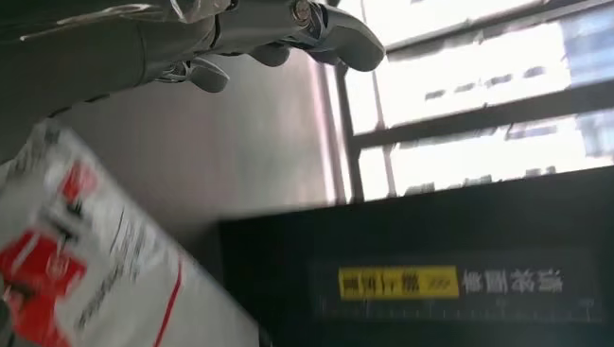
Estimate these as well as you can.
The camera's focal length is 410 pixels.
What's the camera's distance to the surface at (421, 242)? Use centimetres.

~28.9 cm.

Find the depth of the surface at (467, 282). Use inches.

~10.9 in.

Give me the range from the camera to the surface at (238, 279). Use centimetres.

~35.7 cm.

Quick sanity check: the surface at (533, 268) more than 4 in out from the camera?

Yep.

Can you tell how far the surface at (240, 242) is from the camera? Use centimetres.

~35.7 cm.

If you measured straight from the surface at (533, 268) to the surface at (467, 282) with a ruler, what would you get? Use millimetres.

~39 mm.

